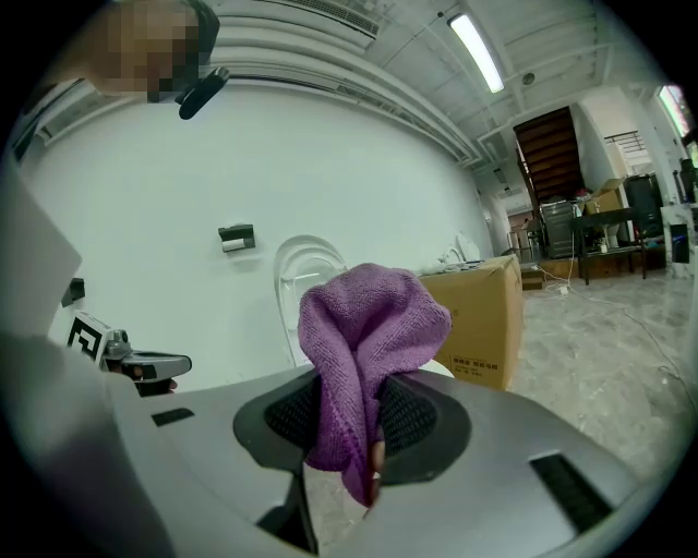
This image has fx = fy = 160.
Q: Tell me the distance between the camera and the surface at (425,178). Answer in feet.
A: 6.0
Q: Is it the case that the surface at (401,216) lies farther from the camera than the surface at (364,261)?
A: Yep
Q: Could you tell me how far apart the surface at (364,261) and the surface at (323,266) really are, in feet?
A: 1.5
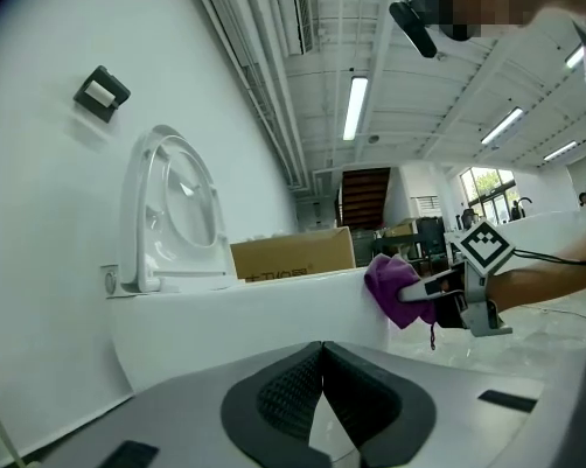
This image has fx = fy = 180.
Q: Tell me the distance between the camera and the surface at (389,216). Answer in feet.
A: 15.3
Q: Is it the case that the surface at (279,135) lies farther from the camera than the surface at (299,273)?
A: Yep
Q: Could you tell me how far apart the surface at (402,294) and the surface at (389,216) really are, in feet?
A: 17.0
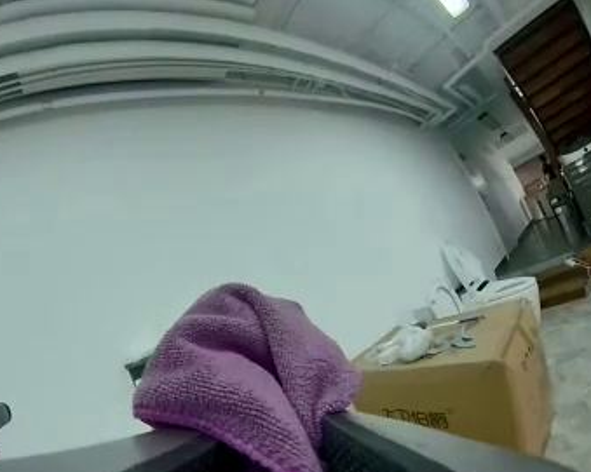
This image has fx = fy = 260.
Q: Tell me the distance between the camera and the surface at (95,75). Answer in feet.
A: 3.9
Q: Is it the case that the surface at (440,114) lies farther from the camera than the surface at (173,201)?
A: Yep
Q: Could you tell me how far apart the surface at (173,201) and the surface at (440,114) really are, in feet?
A: 12.0
